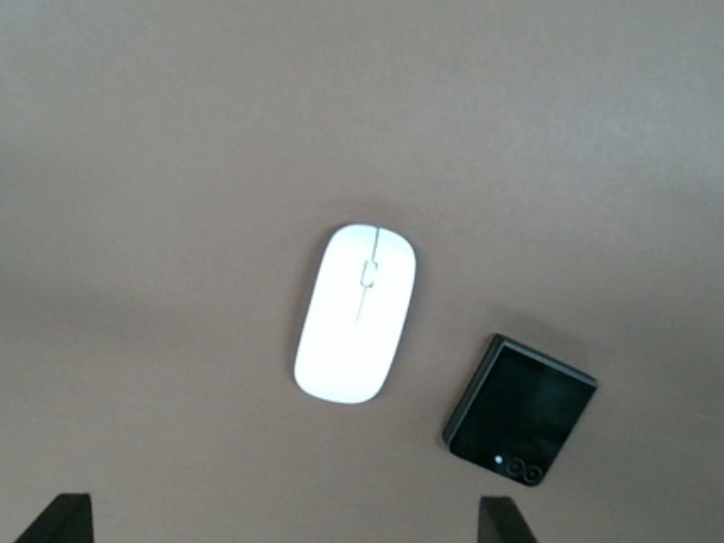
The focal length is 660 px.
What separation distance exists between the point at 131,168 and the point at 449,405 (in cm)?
24.7

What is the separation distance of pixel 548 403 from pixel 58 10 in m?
0.37

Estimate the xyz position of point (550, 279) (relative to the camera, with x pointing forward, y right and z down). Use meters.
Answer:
(0.419, 0.118, 0.005)

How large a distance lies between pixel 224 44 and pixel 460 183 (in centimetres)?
16.1

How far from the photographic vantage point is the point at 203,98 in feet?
1.24

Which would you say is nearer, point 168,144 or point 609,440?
point 168,144

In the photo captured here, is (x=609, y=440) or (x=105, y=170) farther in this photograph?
(x=609, y=440)

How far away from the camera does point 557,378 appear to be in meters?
0.41

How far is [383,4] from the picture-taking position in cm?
38.0

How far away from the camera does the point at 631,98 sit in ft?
1.33

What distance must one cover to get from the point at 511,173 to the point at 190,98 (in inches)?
7.74

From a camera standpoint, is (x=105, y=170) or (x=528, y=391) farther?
(x=528, y=391)

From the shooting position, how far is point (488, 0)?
0.39 metres

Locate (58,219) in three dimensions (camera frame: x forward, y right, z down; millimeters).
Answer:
(381, -181, -31)

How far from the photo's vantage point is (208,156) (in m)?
0.38

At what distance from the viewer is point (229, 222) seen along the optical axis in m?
0.39

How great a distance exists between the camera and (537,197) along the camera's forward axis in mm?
409

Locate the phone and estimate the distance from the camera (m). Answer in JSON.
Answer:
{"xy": [520, 410], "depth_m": 0.415}
